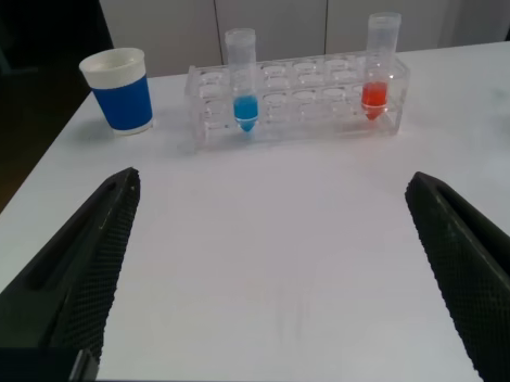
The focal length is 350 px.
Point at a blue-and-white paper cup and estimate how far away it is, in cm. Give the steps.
Pixel: (129, 103)
Opposite edges: (110, 50), (122, 134)
Apparent size = sqrt((122 - 110)**2 + (134 - 50)**2) = 85 px
Actual size ~ 10.7 cm
Depth = focal length * actual size / apparent size = 350 * 10.7 / 85 = 44.1 cm
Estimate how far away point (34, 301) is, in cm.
6.9
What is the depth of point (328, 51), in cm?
133.6
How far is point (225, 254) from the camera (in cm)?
29.3
